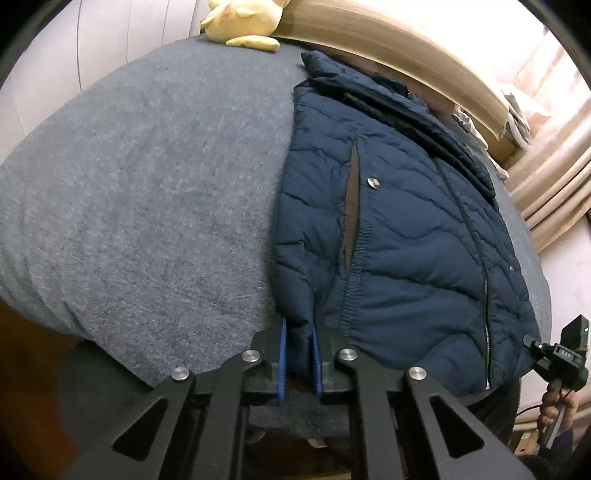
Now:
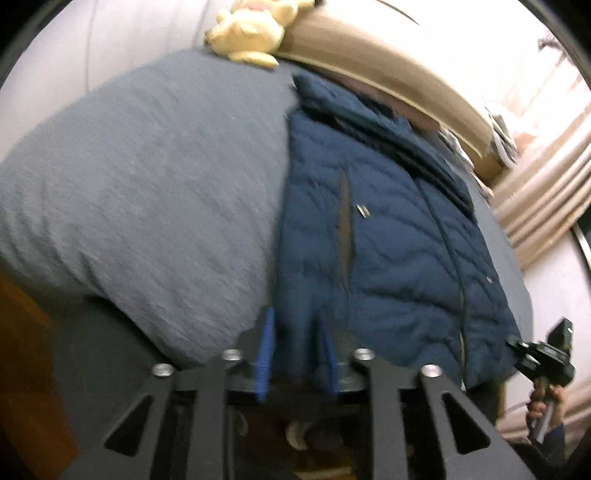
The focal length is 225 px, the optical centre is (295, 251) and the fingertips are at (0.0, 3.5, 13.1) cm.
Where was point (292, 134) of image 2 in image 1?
[297, 107]
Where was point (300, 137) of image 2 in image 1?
[306, 109]
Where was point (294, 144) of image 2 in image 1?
[298, 117]
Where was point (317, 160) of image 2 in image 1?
[324, 132]
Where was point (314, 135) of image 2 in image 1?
[321, 108]
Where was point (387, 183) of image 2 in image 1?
[402, 159]
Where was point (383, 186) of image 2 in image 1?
[398, 161]
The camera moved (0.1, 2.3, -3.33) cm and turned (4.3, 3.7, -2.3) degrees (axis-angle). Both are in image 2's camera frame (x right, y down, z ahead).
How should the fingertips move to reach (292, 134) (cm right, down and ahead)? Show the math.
Same point in image 1: (297, 107)
Lens distortion: too large to triangulate
Depth by eye ≈ 25.6 cm
Right of the camera ≈ -0.3 cm
Down from the camera ≈ -14.6 cm
Offset = (right, down, depth) - fingertips = (-0.3, -14.6, 25.6) - (0.0, 3.5, 13.1) = (-0.3, -18.1, 12.5) cm
Would closing now pinch that exact spot? no
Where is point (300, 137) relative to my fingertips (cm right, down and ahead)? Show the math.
Same point in image 1: (306, 109)
Lens distortion: too large to triangulate
Depth by eye ≈ 25.2 cm
Right of the camera ≈ 0.7 cm
Down from the camera ≈ -14.1 cm
Offset = (right, down, depth) - fingertips = (0.7, -14.1, 25.2) - (0.0, 3.5, 13.1) = (0.7, -17.6, 12.1) cm
Would closing now pinch that exact spot? no
